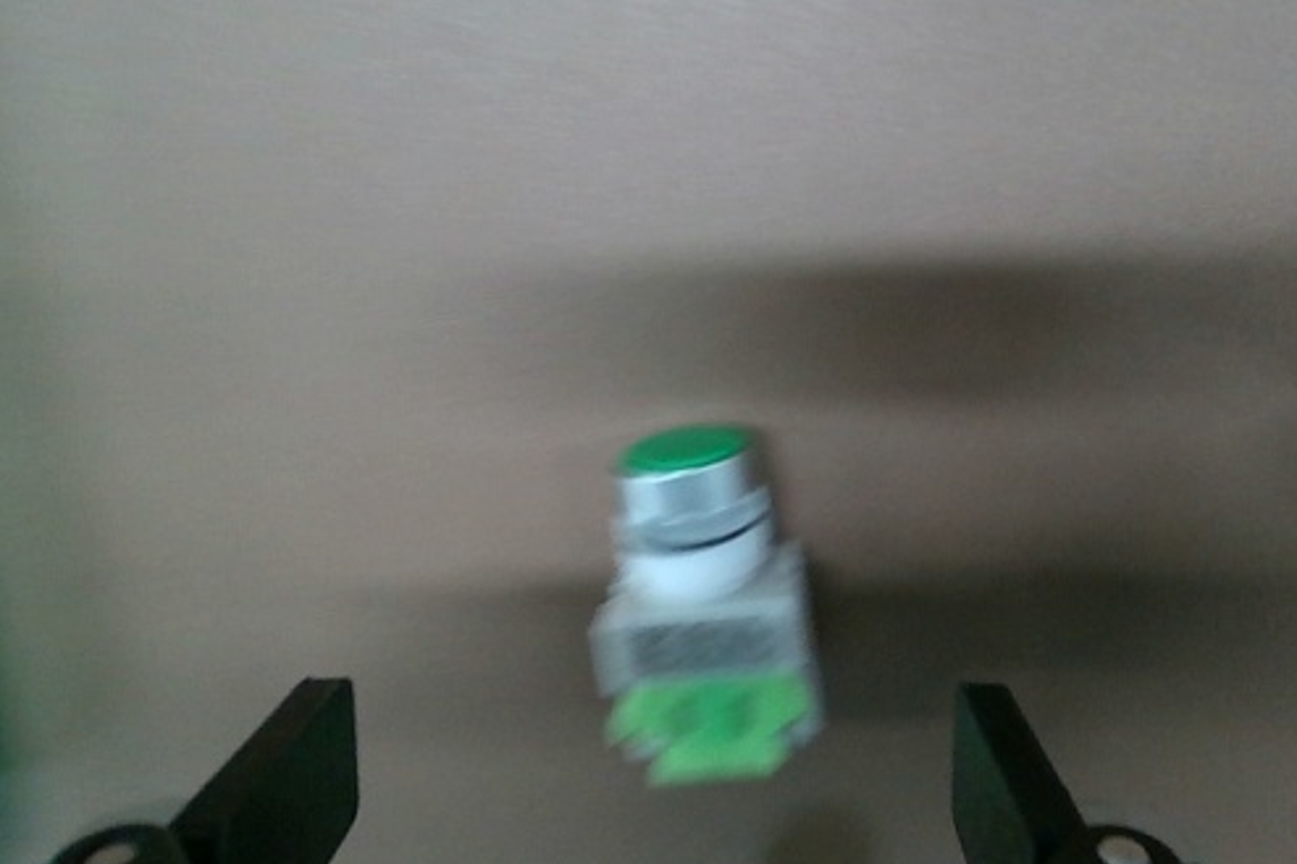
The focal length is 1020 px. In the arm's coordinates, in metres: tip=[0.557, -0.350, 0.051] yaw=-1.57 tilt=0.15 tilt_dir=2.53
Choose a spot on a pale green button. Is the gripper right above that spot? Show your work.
Pale green button: at (702, 600)
Going straight down, the gripper lands at: (681, 614)
Error right in the image ≈ 0.004 m
Error up in the image ≈ 0.003 m
Image right, in the arm's axes = (cos(yaw), sin(yaw)) = (cos(-1.57), sin(-1.57)) = (0.001, -1.000)
Image up, in the arm's axes = (-sin(yaw), cos(yaw)) = (1.000, 0.001)
Move = error right × image right + error up × image up = 0.004 × (0.001, -1.000) + 0.003 × (1.000, 0.001) = (0.003, -0.004) m
New position = tip + move = (0.557, -0.350) + (0.003, -0.004) = (0.560, -0.354) m
Length of the move = √(0.003² + (-0.004)²) = 0.005 m
Lined up (within 0.02 m)? 0.005 < 0.02, so yes
